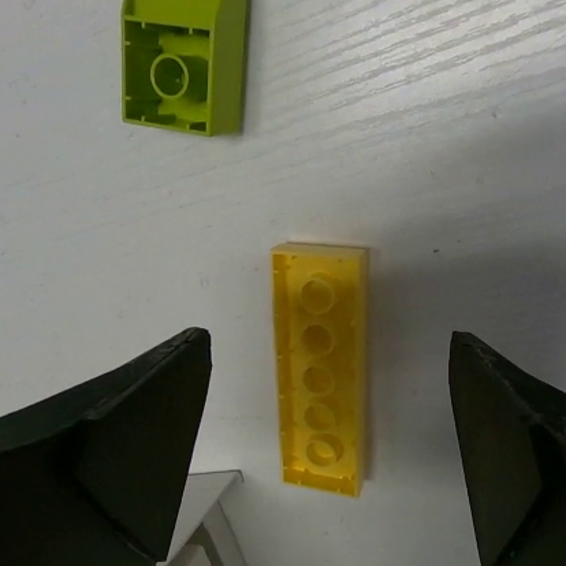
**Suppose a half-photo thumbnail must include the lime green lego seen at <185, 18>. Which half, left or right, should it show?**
Left.

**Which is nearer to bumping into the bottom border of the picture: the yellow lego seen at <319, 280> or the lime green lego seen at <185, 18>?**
The yellow lego.

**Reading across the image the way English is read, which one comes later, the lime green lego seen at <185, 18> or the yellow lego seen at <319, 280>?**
The yellow lego.

